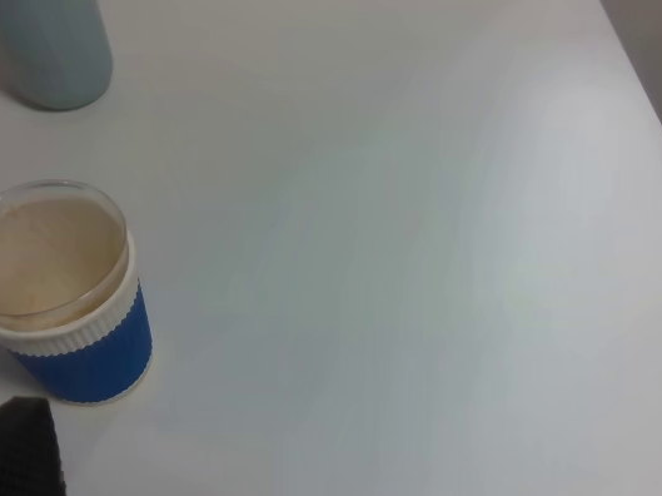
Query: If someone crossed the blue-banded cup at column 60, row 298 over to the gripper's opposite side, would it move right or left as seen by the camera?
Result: right
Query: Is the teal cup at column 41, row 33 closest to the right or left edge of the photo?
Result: left
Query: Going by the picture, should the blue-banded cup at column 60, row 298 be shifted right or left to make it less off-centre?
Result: right
